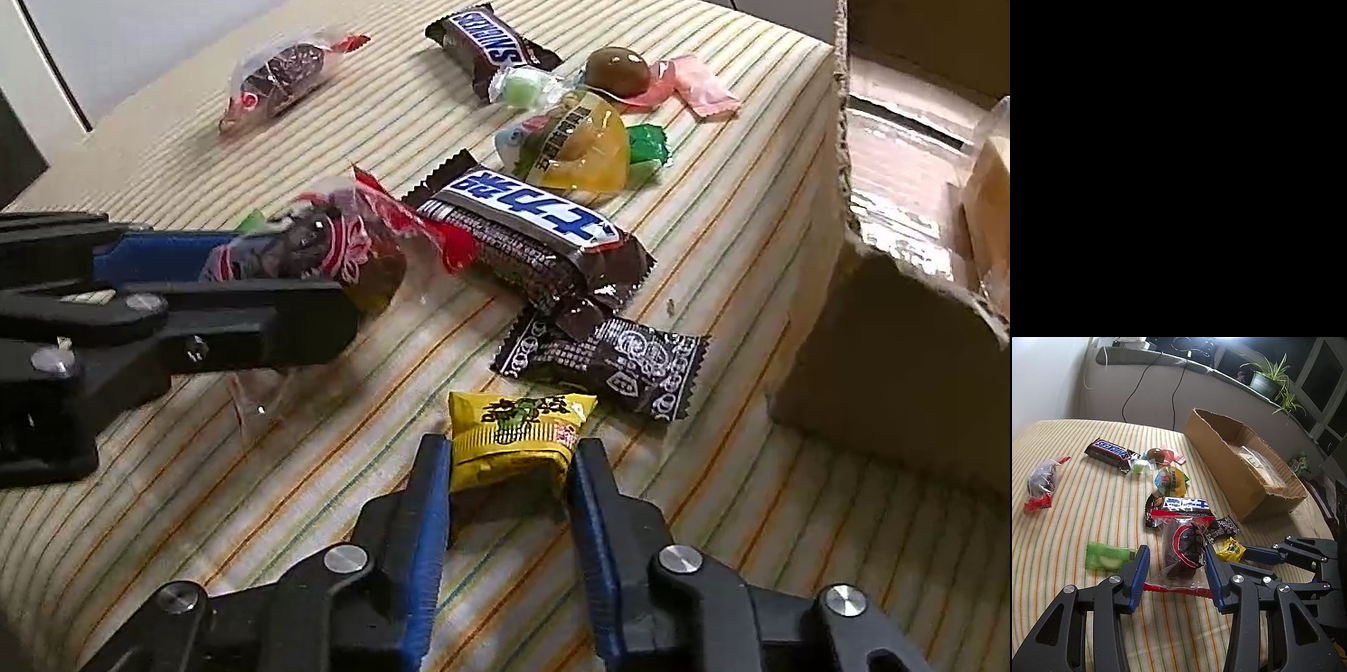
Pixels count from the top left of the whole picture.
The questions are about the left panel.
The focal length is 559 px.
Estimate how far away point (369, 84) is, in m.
0.252
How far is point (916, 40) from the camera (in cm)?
21.4
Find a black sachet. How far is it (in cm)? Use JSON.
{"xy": [601, 362], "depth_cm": 13.4}
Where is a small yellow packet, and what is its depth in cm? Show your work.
Position in the image: (516, 439)
Edges: (452, 444), (576, 446)
Apparent size = sqrt((576 - 452)^2 + (446 - 444)^2) = 124 px
True size ≈ 2.6 cm
Depth = focal length * true size / apparent size = 559 * 2.6 / 124 = 11.7 cm
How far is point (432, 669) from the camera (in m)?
0.100
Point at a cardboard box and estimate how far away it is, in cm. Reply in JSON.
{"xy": [953, 358], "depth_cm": 7.8}
